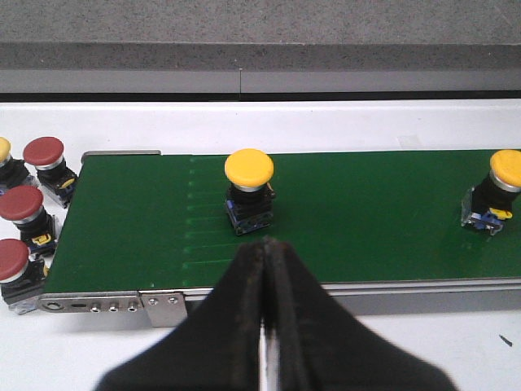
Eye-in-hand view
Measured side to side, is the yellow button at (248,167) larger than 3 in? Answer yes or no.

no

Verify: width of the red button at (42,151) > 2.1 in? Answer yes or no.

no

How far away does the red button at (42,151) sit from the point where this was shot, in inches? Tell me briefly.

Around 15.8 in.

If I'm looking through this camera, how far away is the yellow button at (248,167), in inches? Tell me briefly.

Approximately 12.4 in.

